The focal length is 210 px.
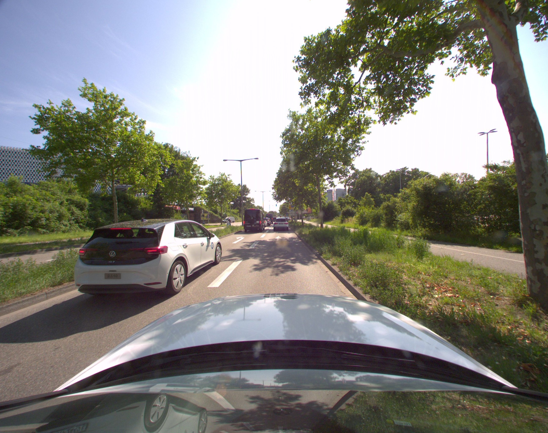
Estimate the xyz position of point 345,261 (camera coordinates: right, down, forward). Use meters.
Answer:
(1.85, 1.24, 5.56)

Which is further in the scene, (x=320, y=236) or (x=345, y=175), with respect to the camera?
(x=345, y=175)

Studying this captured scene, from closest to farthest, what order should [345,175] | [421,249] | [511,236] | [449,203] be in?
1. [421,249]
2. [511,236]
3. [449,203]
4. [345,175]

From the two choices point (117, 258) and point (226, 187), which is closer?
point (117, 258)

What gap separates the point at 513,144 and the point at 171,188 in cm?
3271

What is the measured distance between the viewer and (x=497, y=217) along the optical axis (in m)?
10.5

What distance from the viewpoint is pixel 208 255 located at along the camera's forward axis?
613 cm

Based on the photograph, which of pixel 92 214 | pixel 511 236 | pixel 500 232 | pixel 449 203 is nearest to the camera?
pixel 511 236

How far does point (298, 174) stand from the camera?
53.0 ft

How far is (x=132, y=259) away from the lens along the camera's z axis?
3405mm

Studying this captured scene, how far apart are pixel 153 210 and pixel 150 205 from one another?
4.69 feet

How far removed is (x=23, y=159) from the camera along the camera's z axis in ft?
246

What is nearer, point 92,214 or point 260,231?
point 260,231

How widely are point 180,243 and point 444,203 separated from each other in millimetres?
15100

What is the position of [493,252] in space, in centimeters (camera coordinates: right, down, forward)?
(848, 143, 806)

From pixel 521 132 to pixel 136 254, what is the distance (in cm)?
609

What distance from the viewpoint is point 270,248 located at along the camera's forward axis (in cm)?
1037

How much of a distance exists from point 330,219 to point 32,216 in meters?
46.6

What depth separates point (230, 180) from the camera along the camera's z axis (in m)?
51.4

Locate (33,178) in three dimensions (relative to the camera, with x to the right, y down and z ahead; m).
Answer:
(-90.69, -13.49, 76.04)

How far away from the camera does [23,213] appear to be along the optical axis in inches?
796

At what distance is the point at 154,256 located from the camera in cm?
360

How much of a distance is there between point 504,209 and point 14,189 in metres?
40.9
